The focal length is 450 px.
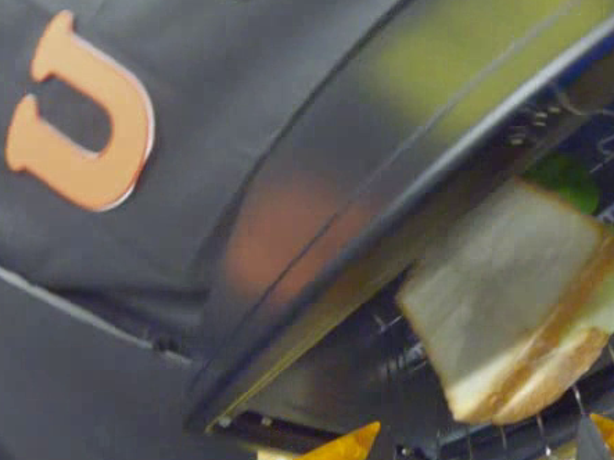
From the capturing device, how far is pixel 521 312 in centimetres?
14.3

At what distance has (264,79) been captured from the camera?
53.9cm

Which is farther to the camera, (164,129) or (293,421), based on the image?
(164,129)

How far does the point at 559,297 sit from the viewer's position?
0.131 metres

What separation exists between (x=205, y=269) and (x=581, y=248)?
652 mm

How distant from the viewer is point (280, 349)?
0.133 metres

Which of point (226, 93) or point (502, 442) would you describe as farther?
point (226, 93)

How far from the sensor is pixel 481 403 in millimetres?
146

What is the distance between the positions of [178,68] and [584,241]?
56.3cm

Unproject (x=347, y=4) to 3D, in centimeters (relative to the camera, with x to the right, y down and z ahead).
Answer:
(2.0, -30.4, 47.0)

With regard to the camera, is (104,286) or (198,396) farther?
(104,286)

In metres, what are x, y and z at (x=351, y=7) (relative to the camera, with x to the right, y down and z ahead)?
(0.026, -0.300, 0.471)

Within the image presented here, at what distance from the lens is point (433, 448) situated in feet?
0.759

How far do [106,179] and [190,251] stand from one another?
0.198 m

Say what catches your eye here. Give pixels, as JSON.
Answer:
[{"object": "black toaster oven", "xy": [470, 81]}]

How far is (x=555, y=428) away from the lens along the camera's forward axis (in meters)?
0.175

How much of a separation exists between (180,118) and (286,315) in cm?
53.3

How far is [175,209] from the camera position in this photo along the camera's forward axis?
2.191 ft
